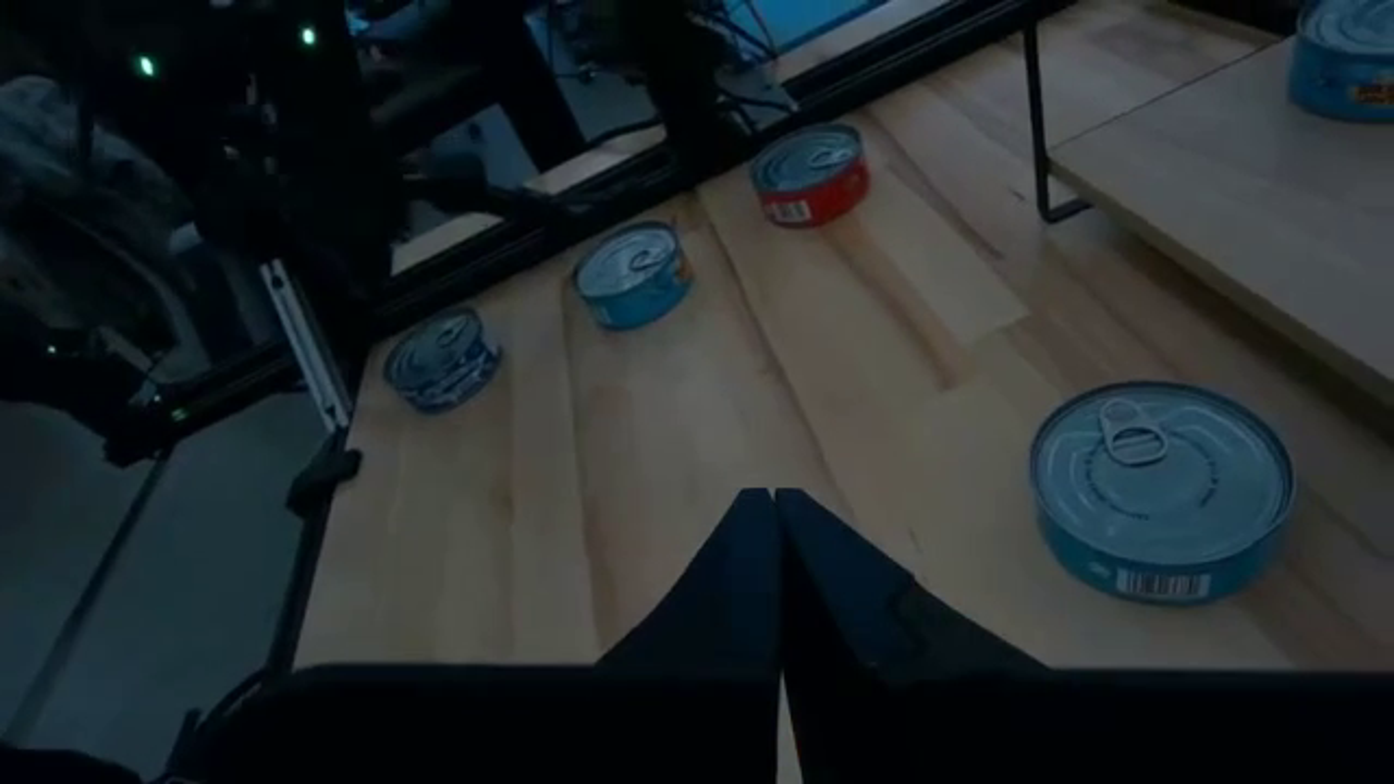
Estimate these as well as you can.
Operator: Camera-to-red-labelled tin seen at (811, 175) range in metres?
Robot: 0.512
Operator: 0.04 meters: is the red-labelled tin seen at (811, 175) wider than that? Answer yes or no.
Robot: yes
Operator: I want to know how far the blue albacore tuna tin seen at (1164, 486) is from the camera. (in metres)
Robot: 0.263
